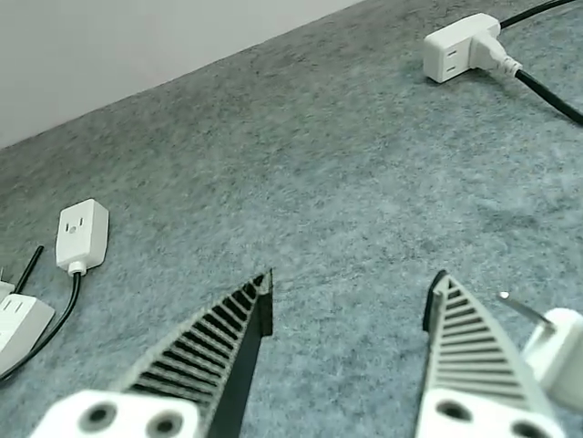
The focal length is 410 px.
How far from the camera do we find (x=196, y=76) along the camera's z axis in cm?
40.7

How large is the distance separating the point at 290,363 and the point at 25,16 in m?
0.392

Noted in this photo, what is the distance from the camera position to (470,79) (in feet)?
0.923

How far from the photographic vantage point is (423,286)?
202mm

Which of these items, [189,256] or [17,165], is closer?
[189,256]

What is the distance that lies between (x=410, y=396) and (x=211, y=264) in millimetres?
132

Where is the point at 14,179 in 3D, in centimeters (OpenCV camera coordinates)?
(-25.1, -3.3, 38.7)

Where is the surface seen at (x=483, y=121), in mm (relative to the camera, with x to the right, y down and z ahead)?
(122, -57, 254)

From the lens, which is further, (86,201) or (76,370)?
(86,201)

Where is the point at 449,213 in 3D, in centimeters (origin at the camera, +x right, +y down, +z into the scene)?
(8.9, 0.0, 22.2)

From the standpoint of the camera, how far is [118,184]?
1.080ft

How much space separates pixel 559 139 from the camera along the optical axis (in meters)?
0.227

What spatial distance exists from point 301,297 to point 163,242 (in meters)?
0.108

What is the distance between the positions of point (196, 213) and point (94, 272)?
79mm

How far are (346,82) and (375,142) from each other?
0.077m

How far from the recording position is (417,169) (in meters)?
0.248

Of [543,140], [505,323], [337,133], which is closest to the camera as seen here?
[505,323]

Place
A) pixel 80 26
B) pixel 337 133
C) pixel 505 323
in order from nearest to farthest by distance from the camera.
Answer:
pixel 505 323, pixel 337 133, pixel 80 26

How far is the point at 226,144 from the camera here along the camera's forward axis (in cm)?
32.1

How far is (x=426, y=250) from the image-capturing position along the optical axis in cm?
21.4

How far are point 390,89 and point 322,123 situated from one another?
5.5cm

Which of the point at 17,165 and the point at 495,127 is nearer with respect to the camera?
the point at 495,127

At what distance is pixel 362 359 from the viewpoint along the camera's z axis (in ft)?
0.622
